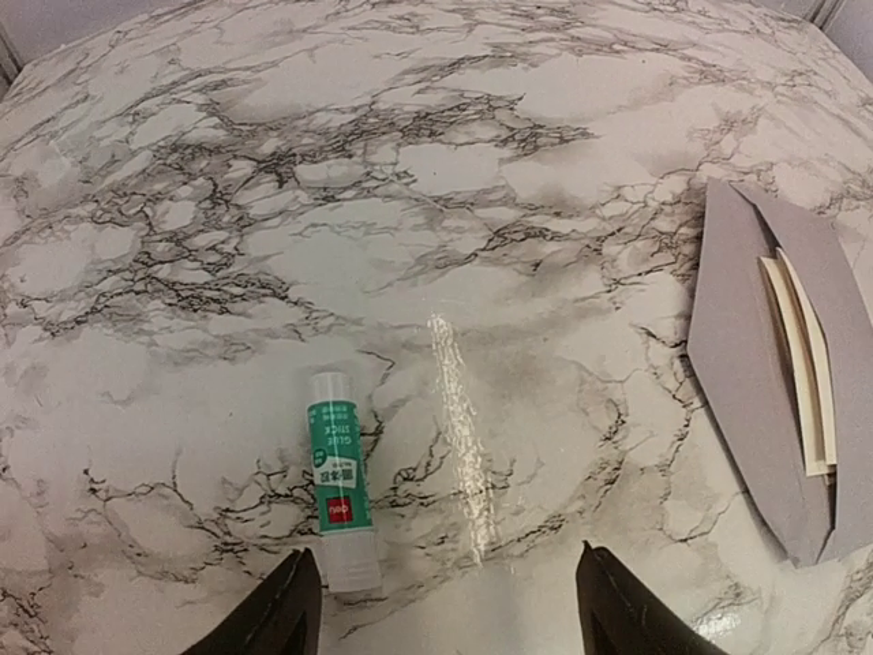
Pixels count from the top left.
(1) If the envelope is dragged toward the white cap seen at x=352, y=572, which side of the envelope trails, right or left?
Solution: right
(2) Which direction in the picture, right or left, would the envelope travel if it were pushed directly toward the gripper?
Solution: left
